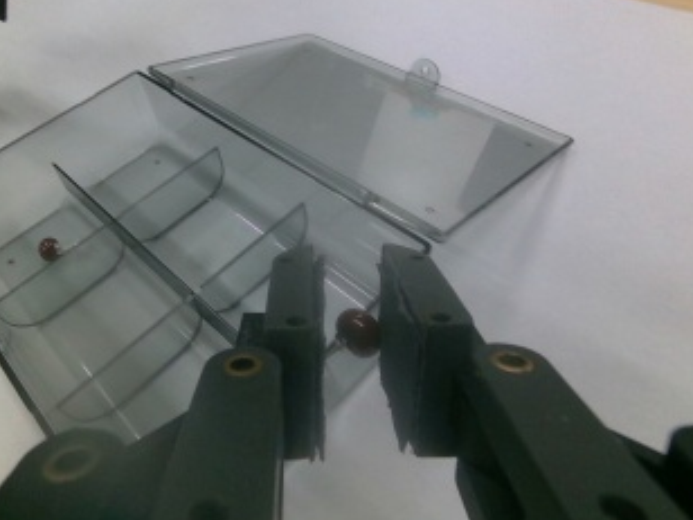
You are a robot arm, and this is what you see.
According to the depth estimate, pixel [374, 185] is 24 cm from the camera.
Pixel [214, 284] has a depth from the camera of 21 cm.
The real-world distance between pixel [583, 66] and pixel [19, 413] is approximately 33 cm.
